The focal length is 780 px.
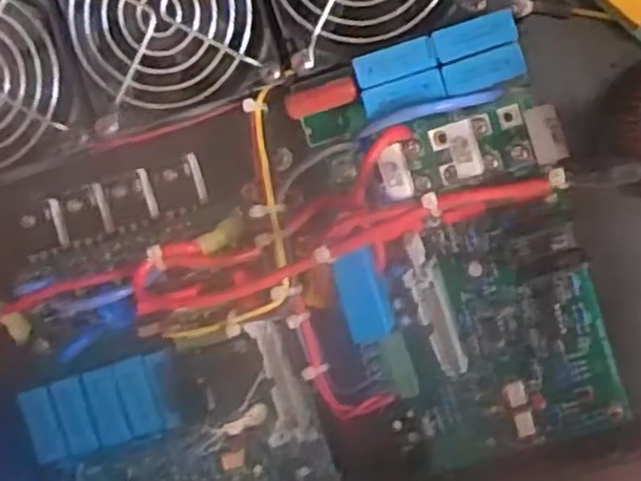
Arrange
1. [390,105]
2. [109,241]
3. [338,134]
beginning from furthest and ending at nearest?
[109,241] → [338,134] → [390,105]

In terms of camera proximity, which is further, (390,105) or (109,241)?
(109,241)

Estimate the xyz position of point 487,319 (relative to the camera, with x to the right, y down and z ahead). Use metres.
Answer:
(0.068, 0.033, 0.317)

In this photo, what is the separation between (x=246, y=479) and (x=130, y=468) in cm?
5.3

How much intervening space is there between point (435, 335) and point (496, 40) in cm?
11.8

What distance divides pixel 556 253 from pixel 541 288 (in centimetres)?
1.6

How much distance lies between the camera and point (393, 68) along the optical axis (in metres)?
0.29

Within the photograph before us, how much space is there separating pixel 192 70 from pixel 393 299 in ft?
0.41

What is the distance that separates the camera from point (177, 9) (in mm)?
317

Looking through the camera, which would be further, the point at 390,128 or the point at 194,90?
the point at 194,90

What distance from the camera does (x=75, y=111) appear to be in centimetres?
34.1

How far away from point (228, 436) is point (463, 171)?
0.489 feet

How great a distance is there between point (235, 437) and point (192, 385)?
0.108 ft

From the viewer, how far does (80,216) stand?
1.195ft

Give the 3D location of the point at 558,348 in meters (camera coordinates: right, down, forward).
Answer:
(0.097, 0.044, 0.312)

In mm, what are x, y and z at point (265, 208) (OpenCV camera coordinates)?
(-21, -13, 309)

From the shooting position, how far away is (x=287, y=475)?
1.137 ft

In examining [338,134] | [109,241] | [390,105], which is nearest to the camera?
[390,105]

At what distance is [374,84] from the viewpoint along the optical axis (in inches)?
11.52

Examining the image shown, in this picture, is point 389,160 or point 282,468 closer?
point 389,160

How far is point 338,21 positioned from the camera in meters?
0.30

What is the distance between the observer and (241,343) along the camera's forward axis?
0.34 meters

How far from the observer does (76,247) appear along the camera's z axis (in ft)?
1.20
